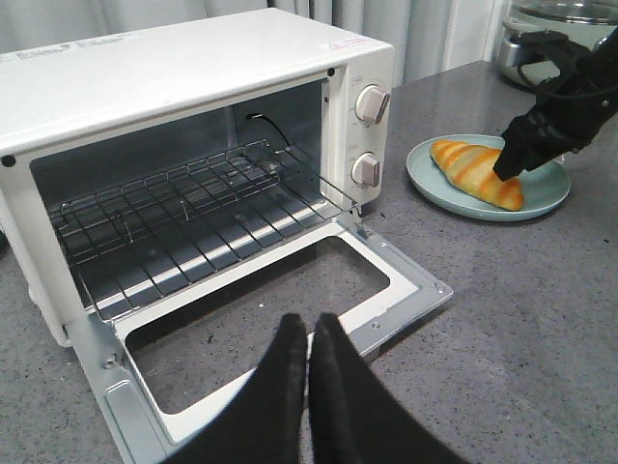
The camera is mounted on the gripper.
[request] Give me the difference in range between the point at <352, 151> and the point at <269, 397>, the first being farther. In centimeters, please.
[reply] 40.6 cm.
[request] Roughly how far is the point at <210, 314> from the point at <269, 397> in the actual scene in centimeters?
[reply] 38.1 cm.
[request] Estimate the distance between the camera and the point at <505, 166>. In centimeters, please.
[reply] 55.8 cm.
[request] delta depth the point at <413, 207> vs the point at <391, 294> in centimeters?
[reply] 16.6 cm.
